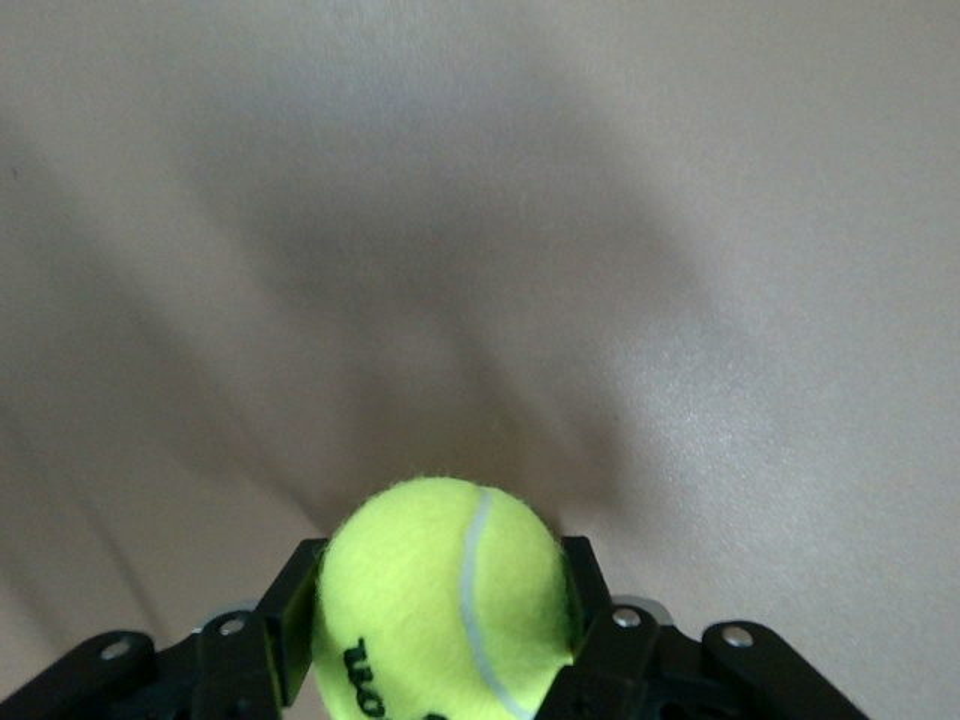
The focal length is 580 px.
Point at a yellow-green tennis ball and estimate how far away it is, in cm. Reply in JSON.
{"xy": [441, 591], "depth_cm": 11.4}
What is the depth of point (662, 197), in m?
0.152
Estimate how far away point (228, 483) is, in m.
0.179
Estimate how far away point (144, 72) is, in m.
0.170
